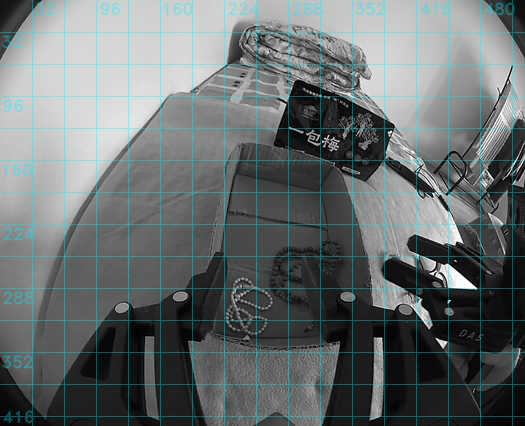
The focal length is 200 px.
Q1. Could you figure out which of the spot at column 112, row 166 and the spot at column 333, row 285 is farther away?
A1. spot at column 112, row 166

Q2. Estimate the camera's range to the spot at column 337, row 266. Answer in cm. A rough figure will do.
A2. 25

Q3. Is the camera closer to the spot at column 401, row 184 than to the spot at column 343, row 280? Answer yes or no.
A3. No

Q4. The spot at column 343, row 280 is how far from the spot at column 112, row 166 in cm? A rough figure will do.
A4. 41

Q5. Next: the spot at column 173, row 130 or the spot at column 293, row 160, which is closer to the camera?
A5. spot at column 293, row 160

